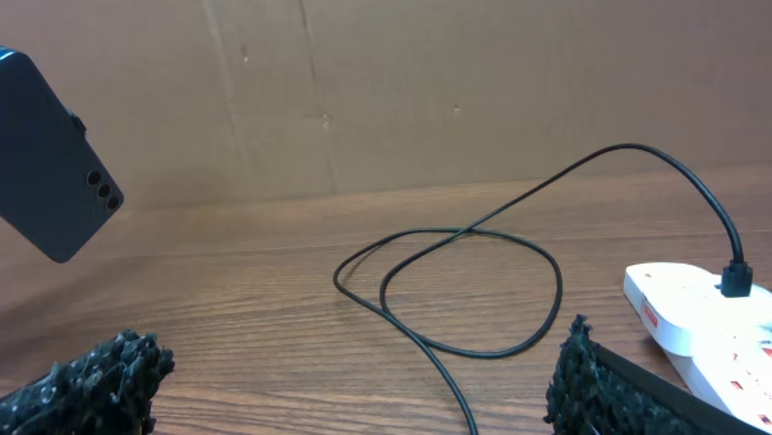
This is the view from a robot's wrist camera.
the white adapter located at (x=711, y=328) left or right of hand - Right.
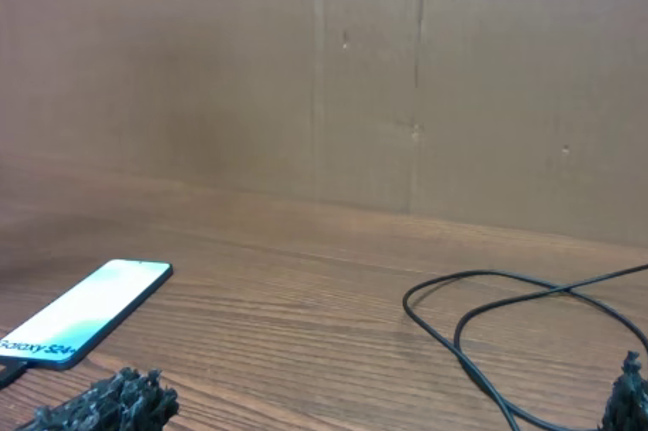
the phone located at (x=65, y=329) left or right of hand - Left.
